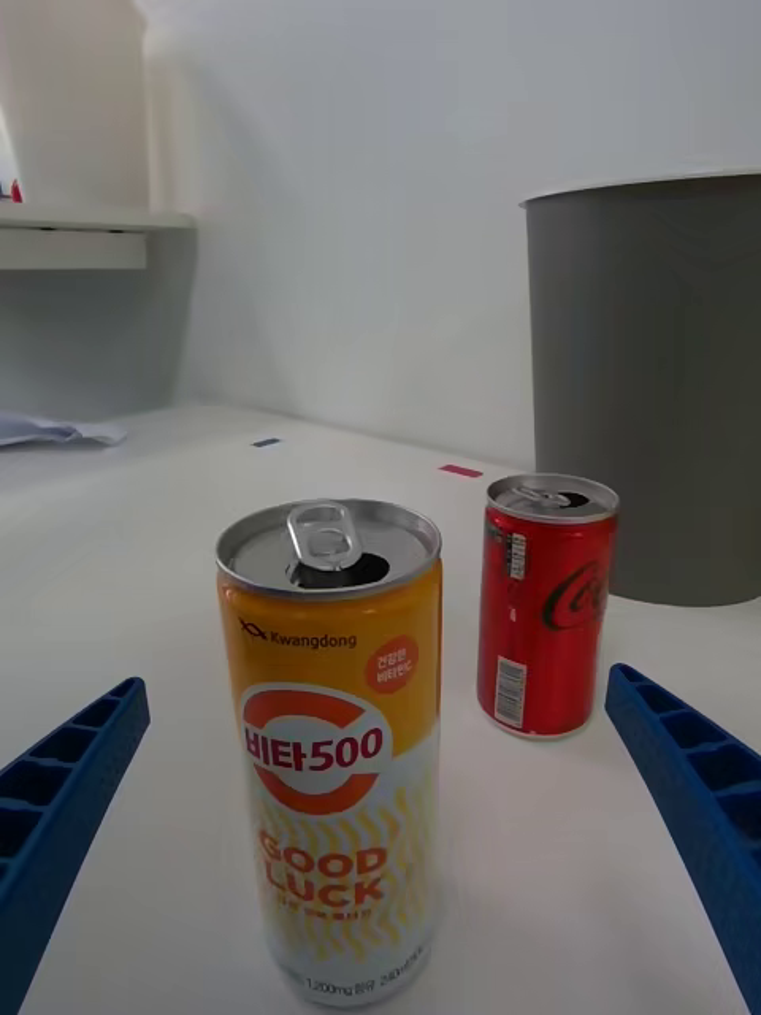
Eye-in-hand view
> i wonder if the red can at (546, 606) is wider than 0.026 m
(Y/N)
Y.
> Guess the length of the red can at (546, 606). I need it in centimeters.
About 11.3 cm.
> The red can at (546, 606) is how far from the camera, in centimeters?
About 24.1 cm.
